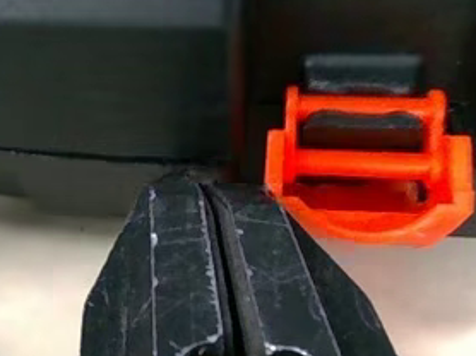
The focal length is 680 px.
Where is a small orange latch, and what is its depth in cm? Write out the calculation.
Pixel: (370, 195)
Edges: (268, 164), (471, 169)
Size in pixels = √((471 - 268)² + (169 - 164)²) = 203 px
Real size ≈ 2.8 cm
Depth = focal length · real size / size in pixels = 680 · 2.8 / 203 = 9.4 cm
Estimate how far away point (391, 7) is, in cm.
9.0
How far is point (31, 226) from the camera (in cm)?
14.4
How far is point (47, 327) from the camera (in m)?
0.131
